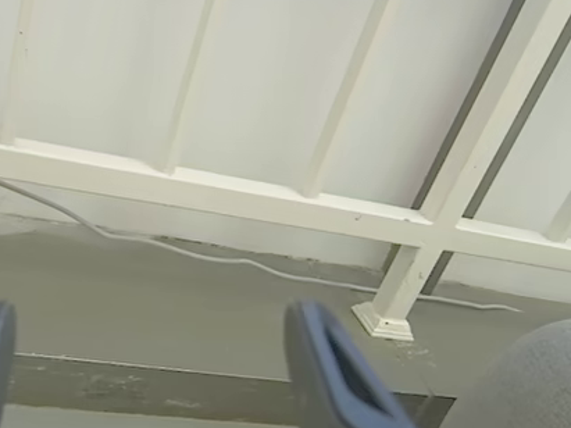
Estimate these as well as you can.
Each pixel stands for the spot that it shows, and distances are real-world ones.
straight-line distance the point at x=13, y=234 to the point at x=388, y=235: 49.8 cm
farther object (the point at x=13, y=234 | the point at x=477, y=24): The point at x=477, y=24
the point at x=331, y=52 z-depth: 103.3 cm
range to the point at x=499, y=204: 119.0 cm
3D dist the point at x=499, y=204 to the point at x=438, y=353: 30.2 cm
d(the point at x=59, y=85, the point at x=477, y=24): 61.4 cm
